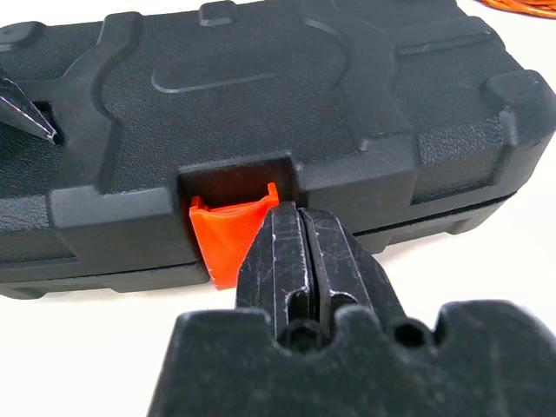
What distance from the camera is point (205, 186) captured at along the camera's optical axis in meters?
0.109

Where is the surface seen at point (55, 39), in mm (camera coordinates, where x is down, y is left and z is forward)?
(-81, 106, 164)

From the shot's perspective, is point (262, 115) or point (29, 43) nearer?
point (262, 115)

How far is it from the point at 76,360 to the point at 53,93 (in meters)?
0.110

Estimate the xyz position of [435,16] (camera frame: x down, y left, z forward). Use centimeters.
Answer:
(-8.6, -7.3, 15.3)

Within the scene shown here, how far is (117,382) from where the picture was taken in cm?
13.7

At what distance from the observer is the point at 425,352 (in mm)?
46

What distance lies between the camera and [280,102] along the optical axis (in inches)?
4.78

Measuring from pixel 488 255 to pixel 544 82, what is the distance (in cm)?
7.4

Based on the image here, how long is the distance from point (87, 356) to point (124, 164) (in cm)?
9.1

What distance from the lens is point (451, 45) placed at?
137 millimetres

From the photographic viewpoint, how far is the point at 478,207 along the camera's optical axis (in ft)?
0.424

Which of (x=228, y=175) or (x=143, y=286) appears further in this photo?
(x=143, y=286)

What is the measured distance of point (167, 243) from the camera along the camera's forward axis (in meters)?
0.110

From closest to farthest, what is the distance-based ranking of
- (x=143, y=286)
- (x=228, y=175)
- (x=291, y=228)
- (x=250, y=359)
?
(x=250, y=359)
(x=291, y=228)
(x=228, y=175)
(x=143, y=286)

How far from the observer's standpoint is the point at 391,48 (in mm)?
137

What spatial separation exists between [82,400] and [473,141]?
0.172 metres

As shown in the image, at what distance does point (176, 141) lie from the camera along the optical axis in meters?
0.113

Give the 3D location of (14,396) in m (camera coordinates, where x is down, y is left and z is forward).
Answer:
(0.076, 0.103, 0.135)

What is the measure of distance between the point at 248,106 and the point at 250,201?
0.034 metres

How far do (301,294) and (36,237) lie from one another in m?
0.089

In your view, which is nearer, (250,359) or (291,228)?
(250,359)

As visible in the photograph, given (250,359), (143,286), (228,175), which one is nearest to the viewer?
(250,359)
